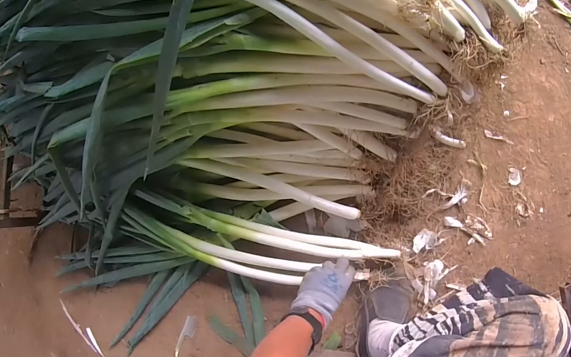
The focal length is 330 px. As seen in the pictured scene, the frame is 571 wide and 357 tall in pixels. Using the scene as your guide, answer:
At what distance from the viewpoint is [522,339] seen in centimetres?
23.0

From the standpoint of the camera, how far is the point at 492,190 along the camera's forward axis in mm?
572

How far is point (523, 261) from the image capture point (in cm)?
53.6

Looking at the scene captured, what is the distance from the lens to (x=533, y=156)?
553mm

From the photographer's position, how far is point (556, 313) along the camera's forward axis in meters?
0.231
